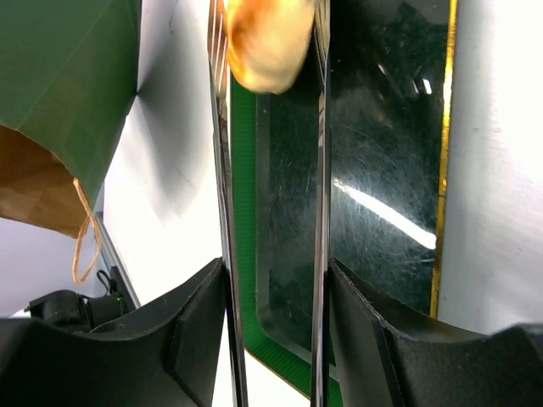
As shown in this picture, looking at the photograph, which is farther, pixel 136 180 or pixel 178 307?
pixel 136 180

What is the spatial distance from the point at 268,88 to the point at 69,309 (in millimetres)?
557

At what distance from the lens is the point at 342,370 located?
0.11m

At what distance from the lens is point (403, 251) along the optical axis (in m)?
0.19

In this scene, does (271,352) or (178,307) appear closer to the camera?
(178,307)

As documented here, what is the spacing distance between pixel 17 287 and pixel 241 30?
3.062ft

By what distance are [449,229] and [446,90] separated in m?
0.07

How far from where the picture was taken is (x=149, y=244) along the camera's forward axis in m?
0.53

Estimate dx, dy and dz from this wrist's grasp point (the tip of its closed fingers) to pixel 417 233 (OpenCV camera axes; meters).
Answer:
(0.076, -0.005, 0.029)

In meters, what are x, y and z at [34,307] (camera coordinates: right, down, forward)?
(-0.414, 0.167, 0.559)

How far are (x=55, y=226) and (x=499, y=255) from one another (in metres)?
0.43

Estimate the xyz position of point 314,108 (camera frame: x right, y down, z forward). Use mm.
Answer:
(25, -69, 229)

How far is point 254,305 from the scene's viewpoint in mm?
302

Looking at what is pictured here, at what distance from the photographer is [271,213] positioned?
0.28m

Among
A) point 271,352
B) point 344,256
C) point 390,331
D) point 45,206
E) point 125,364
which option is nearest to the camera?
point 125,364

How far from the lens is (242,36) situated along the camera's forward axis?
0.580 ft

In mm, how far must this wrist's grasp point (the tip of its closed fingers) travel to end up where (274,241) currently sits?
126

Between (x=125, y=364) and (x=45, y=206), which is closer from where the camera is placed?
(x=125, y=364)

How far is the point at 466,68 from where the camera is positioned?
0.507ft

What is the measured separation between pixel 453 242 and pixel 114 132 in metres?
0.39

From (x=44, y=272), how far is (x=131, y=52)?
0.69 metres

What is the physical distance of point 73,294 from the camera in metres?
0.59

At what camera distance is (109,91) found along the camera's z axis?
0.37 m

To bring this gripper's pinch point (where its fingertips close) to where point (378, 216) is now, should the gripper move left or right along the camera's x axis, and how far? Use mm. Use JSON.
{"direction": "right", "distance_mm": 61}

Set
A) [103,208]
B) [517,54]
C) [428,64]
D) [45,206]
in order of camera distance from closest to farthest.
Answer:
[517,54] → [428,64] → [45,206] → [103,208]

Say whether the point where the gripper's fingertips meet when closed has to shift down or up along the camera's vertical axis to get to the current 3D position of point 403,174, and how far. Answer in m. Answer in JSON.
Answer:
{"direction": "up", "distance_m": 0.037}

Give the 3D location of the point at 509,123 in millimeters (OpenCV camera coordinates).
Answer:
(101, -37, 144)
